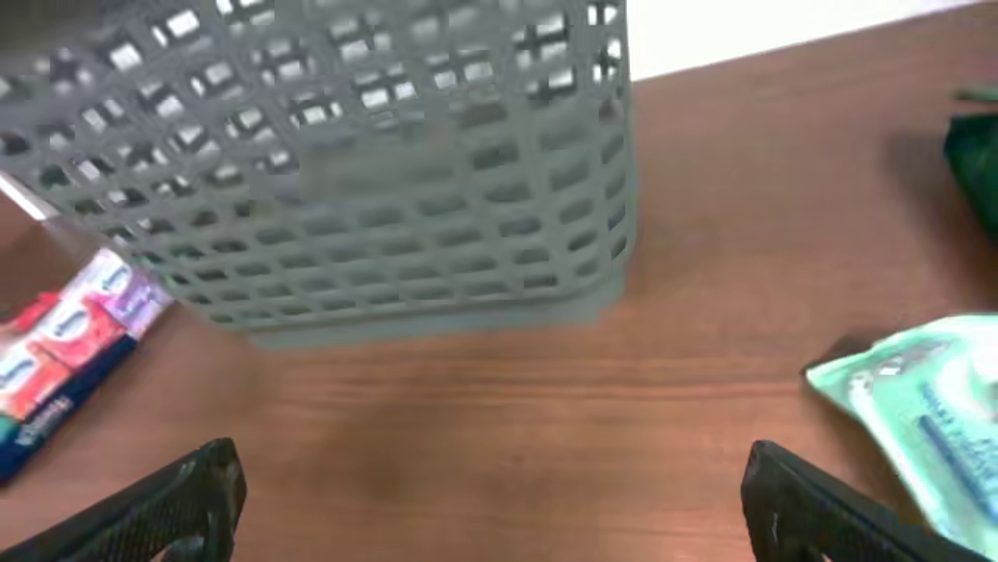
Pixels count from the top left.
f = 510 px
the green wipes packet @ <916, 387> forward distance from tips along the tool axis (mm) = 98
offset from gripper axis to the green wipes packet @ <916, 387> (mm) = right by 172 and down by 54
